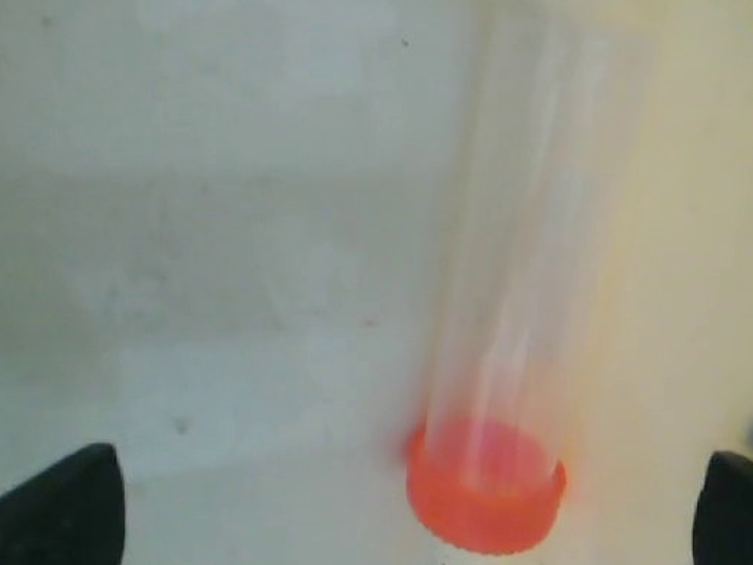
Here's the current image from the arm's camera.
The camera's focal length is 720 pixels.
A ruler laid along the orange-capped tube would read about ten centimetres.
